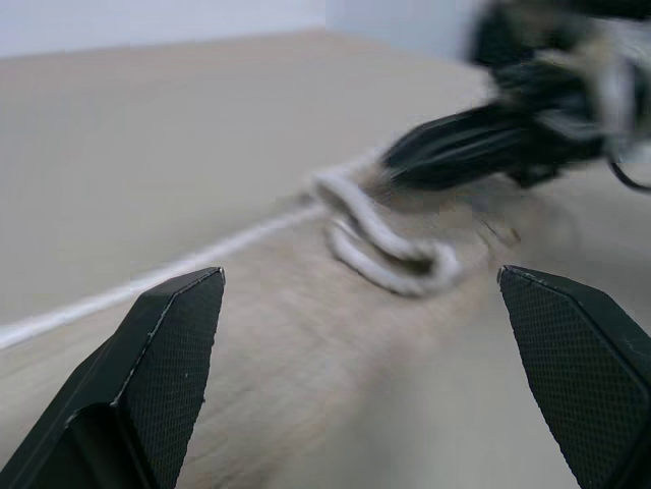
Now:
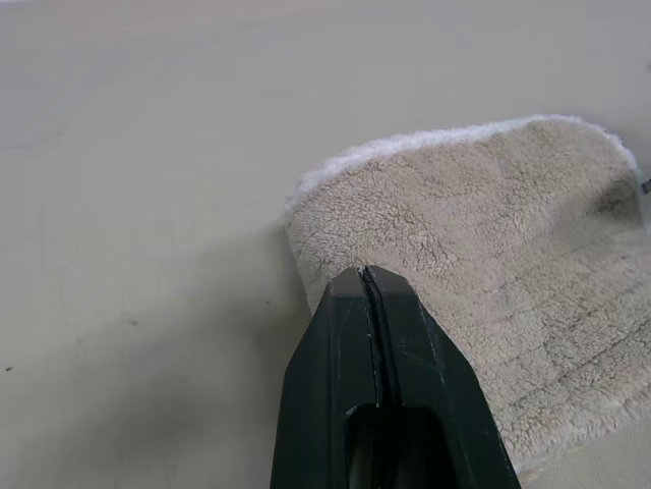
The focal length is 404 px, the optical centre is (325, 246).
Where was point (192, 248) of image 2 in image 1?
[34, 292]
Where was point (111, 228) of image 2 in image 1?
out of view
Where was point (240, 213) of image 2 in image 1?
[89, 258]
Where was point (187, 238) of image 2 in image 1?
[30, 284]
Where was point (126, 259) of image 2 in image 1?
out of view
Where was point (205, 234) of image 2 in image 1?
[50, 279]
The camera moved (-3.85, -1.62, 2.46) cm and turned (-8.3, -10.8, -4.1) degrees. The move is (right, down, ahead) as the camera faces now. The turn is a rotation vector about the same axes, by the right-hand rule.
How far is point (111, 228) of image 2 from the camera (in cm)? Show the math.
Same point in image 1: out of view, so can't triangulate
Estimated depth ≈ 19.3 cm
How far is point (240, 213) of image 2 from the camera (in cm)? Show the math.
Same point in image 1: (89, 258)
Lens distortion: small
With the camera's turn undone = (89, 258) rotated by (8.3, 10.8, 4.1) degrees = (182, 188)
Parallax in x = 182 - 240 = -58 px
Pixels from centre = 182 - 325 = -143 px
Depth = (focal length × move right - pixels from centre × move ahead) / parallax = (404 × (-3.85) - (-143) × 2.46) / (-58) = (-1555.4 - (-351.78)) / (-58) = -1203.62 / (-58) = 20.8 cm
